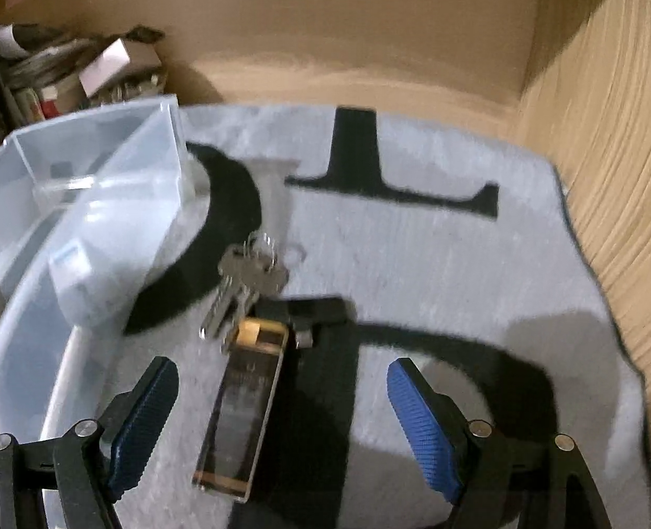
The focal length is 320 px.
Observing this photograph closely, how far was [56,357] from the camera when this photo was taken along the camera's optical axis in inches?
3.45

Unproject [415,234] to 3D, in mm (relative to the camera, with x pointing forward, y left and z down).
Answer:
(202, -58, -19)

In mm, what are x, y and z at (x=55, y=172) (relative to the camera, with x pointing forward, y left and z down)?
(187, 215, -81)

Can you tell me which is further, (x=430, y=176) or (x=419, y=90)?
(x=419, y=90)

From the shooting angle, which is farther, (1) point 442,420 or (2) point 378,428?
(2) point 378,428

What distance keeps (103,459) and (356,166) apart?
9.58 inches

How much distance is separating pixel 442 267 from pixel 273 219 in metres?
0.109

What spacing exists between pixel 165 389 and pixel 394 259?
0.465 feet

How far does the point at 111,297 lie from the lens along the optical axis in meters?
0.131

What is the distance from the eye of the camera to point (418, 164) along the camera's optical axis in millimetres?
257

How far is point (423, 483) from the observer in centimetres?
10.7

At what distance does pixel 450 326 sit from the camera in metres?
0.159

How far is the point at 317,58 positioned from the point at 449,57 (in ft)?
0.483

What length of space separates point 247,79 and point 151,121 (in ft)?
0.752

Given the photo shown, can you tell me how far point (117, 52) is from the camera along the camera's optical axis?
9.07 inches

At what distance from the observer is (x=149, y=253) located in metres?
0.171

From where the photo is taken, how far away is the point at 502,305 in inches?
6.66

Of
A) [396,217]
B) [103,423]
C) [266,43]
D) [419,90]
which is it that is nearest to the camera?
[103,423]

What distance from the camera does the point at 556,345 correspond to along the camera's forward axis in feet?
0.495

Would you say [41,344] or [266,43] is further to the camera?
[266,43]

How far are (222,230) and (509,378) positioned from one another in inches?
7.30

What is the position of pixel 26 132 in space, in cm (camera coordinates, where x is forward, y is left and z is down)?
(15.3, 22.5, -11.0)

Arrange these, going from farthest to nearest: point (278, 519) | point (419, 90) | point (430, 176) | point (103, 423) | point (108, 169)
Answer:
point (419, 90)
point (430, 176)
point (108, 169)
point (278, 519)
point (103, 423)
